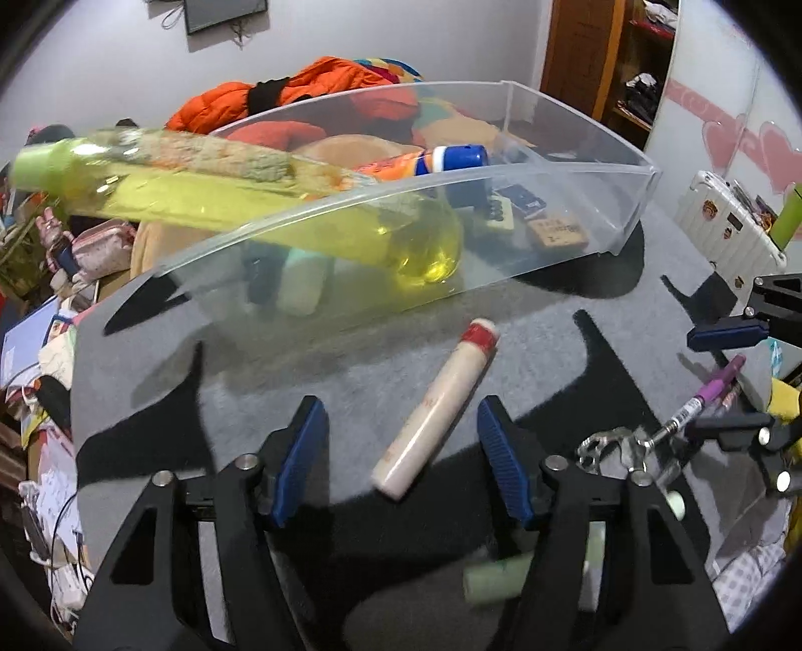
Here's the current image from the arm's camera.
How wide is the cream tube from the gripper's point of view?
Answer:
~0.014 meters
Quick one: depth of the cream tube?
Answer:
~0.110 meters
